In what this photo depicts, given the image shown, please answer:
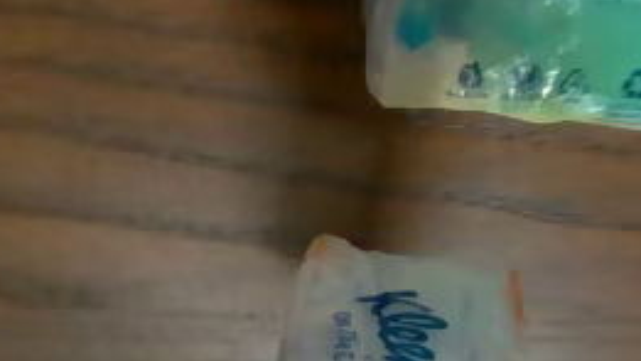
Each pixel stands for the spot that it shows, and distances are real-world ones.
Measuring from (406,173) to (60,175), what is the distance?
6.7 centimetres

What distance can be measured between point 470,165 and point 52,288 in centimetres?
8.8

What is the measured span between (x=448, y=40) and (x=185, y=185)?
0.064m

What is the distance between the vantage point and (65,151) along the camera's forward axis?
0.156 meters

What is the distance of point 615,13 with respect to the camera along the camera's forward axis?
0.112m

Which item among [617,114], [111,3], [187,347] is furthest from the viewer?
[187,347]

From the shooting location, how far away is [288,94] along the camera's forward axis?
15.0cm

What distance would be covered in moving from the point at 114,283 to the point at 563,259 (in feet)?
0.297

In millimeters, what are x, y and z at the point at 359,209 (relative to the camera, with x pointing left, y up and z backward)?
(-8, -6, -155)

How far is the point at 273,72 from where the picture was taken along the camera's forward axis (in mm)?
149

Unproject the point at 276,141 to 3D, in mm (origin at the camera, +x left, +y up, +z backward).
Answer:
(8, 7, -152)

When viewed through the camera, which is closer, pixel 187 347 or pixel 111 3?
pixel 111 3

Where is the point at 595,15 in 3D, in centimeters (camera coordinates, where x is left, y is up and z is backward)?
(-3.9, 2.3, -11.2)

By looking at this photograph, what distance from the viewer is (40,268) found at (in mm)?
164

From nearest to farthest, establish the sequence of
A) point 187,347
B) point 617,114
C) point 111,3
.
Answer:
point 617,114 → point 111,3 → point 187,347

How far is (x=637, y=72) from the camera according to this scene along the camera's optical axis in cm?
11.5

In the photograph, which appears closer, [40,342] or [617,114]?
[617,114]

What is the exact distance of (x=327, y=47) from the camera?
0.147 m

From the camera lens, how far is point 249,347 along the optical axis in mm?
166

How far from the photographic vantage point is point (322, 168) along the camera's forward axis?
6.03 inches

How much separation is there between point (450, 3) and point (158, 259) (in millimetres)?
81

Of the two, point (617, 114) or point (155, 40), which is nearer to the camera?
point (617, 114)

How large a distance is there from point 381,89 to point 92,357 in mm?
91
